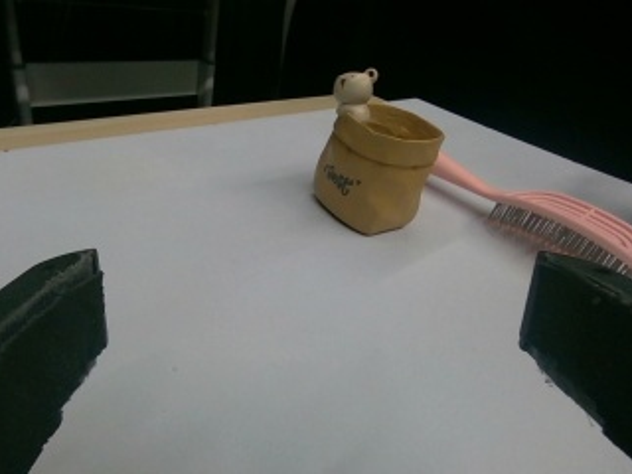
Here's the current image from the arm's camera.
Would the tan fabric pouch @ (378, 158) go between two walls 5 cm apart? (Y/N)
N

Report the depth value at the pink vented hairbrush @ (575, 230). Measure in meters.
0.315 m

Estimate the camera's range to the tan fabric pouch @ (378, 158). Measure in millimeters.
287 mm

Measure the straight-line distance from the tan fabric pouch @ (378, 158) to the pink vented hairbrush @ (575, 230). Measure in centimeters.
16.3 cm

